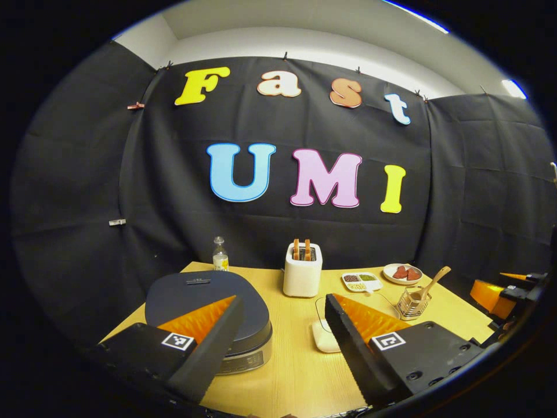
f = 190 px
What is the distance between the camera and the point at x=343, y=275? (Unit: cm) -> 73.6 cm.
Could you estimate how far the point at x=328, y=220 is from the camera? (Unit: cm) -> 89.1 cm.
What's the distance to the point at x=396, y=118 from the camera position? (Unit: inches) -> 30.7 in.
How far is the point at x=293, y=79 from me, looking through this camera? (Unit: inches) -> 31.2 in.
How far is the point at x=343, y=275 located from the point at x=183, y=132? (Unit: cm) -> 112.2 cm.
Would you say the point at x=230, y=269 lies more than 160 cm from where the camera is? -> No.
